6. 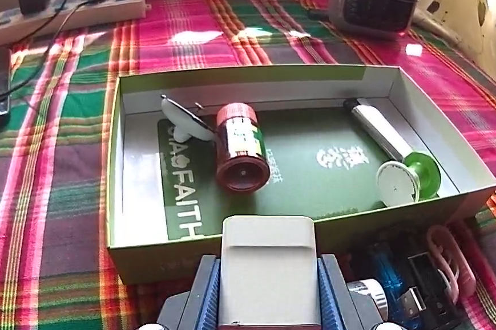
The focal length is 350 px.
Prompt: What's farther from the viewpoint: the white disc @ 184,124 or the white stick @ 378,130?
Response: The white stick.

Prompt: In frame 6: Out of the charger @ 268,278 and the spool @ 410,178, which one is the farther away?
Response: The spool.

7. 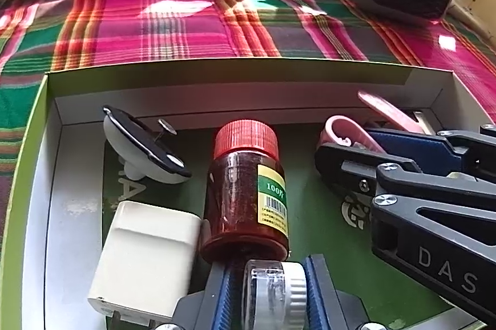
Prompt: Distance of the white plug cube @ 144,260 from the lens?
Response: Around 0.109 m.

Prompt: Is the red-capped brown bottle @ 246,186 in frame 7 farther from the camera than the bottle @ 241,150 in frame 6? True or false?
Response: False.

